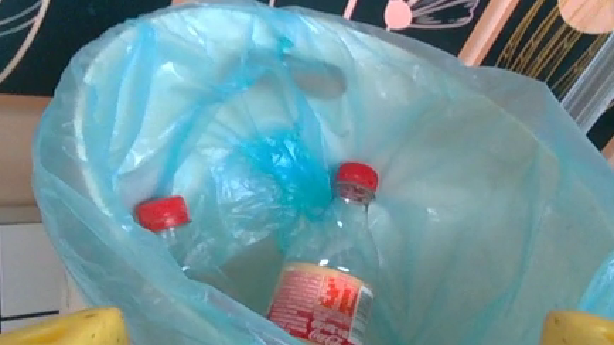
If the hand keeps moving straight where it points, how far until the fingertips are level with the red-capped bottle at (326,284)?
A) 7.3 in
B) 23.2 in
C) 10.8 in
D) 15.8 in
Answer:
A)
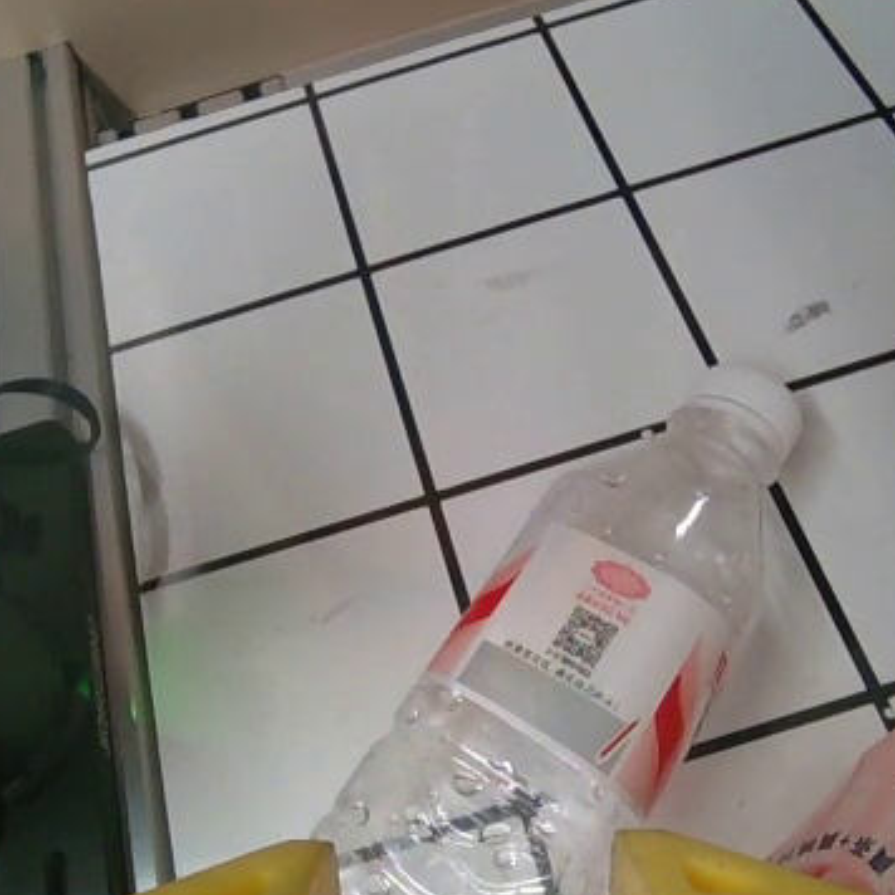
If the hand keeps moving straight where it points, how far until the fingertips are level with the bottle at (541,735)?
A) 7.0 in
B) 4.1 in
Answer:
B)
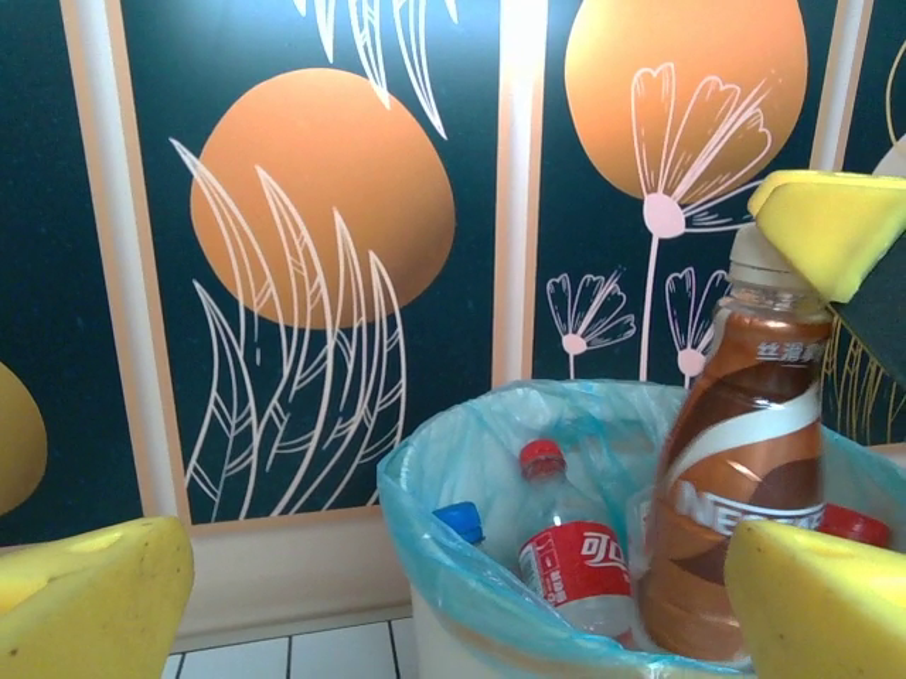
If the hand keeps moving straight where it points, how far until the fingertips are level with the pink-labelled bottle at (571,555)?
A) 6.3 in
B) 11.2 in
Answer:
A)
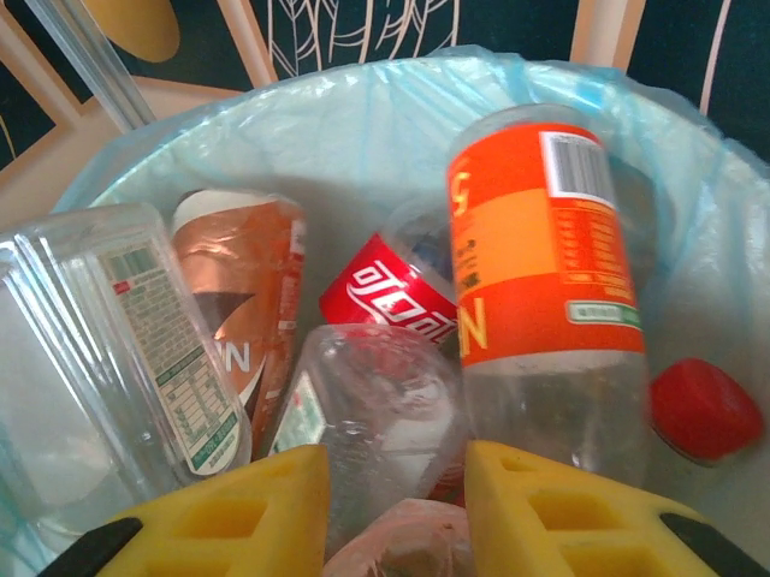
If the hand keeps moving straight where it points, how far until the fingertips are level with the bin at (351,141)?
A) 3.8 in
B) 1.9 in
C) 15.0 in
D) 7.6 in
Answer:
D)
